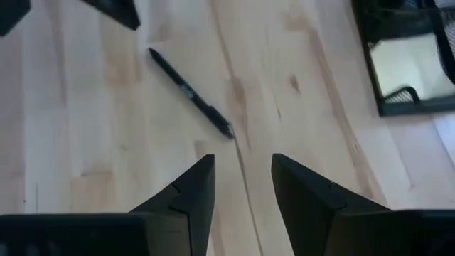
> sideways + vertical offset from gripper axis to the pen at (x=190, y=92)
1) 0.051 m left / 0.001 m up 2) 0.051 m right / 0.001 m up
1)
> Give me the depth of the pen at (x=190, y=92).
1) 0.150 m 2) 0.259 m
2)
